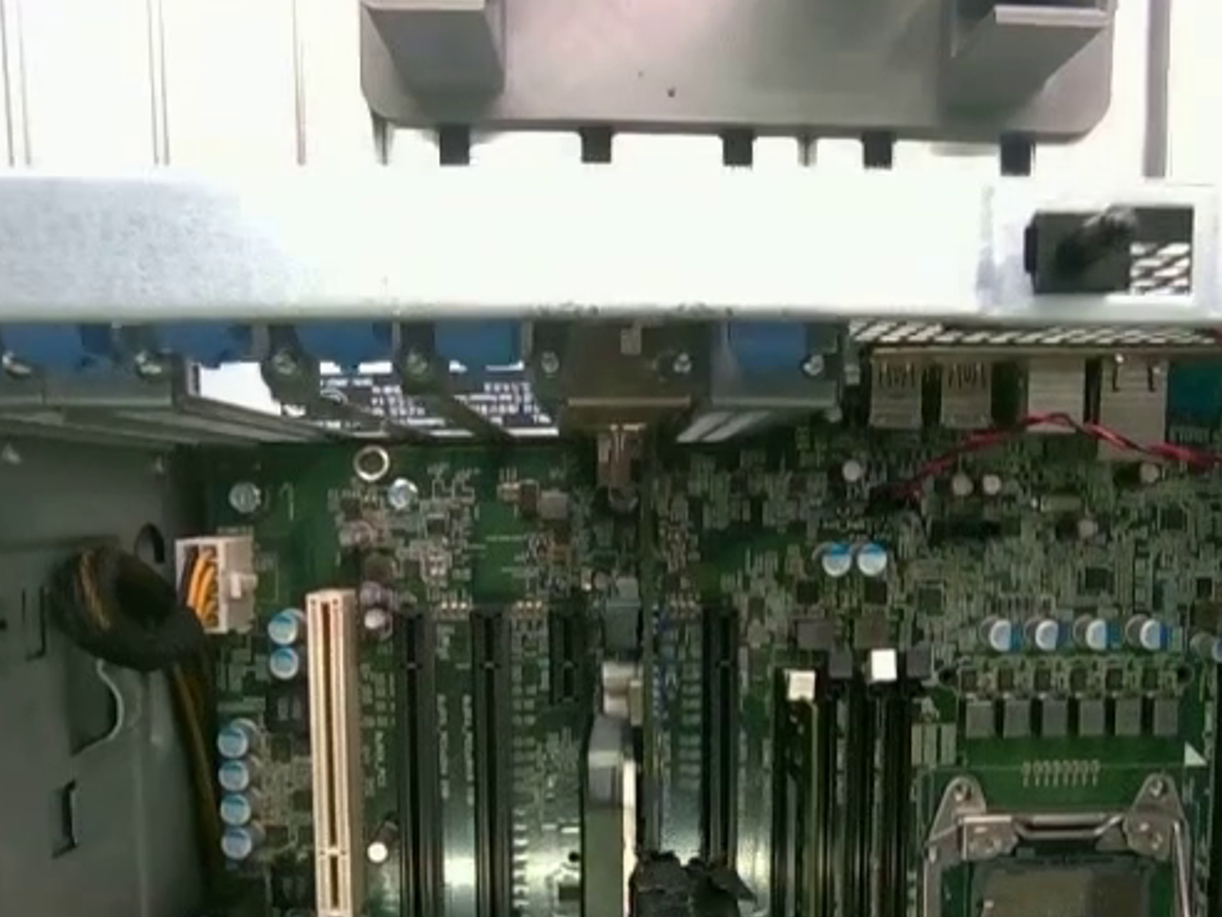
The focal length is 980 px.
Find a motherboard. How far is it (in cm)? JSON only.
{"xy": [882, 662], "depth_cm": 24.8}
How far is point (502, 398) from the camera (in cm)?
17.8
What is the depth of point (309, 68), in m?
0.269
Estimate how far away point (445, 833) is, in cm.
26.6
